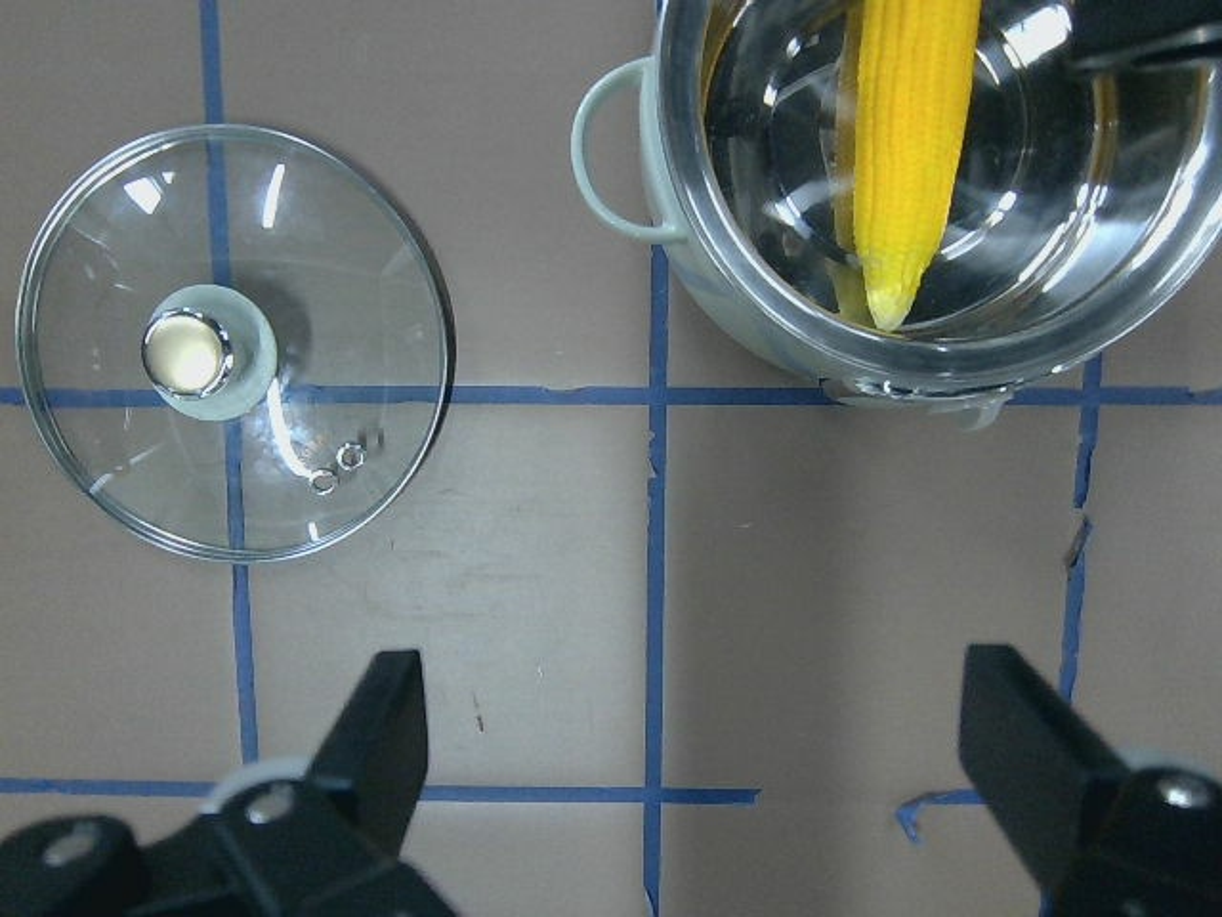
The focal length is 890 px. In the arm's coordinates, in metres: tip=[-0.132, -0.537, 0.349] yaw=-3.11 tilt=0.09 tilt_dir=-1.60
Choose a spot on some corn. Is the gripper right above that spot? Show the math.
Corn: pixel (919, 42)
Where the gripper would land: (659, 459)
Gap right in the picture ≈ 0.111 m
Gap up in the picture ≈ 0.187 m
Picture right, in the arm's axes = (cos(yaw), sin(yaw)) = (cos(-3.11), sin(-3.11)) = (-1.000, -0.032)
Picture up, in the arm's axes = (-sin(yaw), cos(yaw)) = (0.032, -1.000)
Move = gap right × picture right + gap up × picture up = 0.111 × (-1.000, -0.032) + 0.187 × (0.032, -1.000) = (-0.105, -0.191) m
New position = tip + move = (-0.132, -0.537) + (-0.105, -0.191) = (-0.237, -0.728) m
Length of the move = √((-0.105)² + (-0.191)²) = 0.218 m
Lined up (within 0.02 m)? 0.218 ≥ 0.02, so no
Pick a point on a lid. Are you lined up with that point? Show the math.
Lid: pixel (235, 314)
Where the gripper would land: (659, 459)
Gap right in the picture ≈ -0.210 m
Gap up in the picture ≈ 0.078 m
Picture right, in the arm's axes = (cos(yaw), sin(yaw)) = (cos(-3.11), sin(-3.11)) = (-1.000, -0.032)
Picture up, in the arm's axes = (-sin(yaw), cos(yaw)) = (0.032, -1.000)
Move = gap right × picture right + gap up × picture up = -0.210 × (-1.000, -0.032) + 0.078 × (0.032, -1.000) = (0.212, -0.071) m
New position = tip + move = (-0.132, -0.537) + (0.212, -0.071) = (0.080, -0.608) m
Length of the move = √(0.212² + (-0.071)²) = 0.224 m
Lined up (within 0.02 m)? 0.224 ≥ 0.02, so no
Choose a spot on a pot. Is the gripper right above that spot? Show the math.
Pot: pixel (1089, 186)
Where the gripper would land: (659, 459)
Gap right in the picture ≈ 0.195 m
Gap up in the picture ≈ 0.129 m
Picture right, in the arm's axes = (cos(yaw), sin(yaw)) = (cos(-3.11), sin(-3.11)) = (-1.000, -0.032)
Picture up, in the arm's axes = (-sin(yaw), cos(yaw)) = (0.032, -1.000)
Move = gap right × picture right + gap up × picture up = 0.195 × (-1.000, -0.032) + 0.129 × (0.032, -1.000) = (-0.191, -0.135) m
New position = tip + move = (-0.132, -0.537) + (-0.191, -0.135) = (-0.323, -0.672) m
Length of the move = √((-0.191)² + (-0.135)²) = 0.234 m
Lined up (within 0.02 m)? 0.234 ≥ 0.02, so no
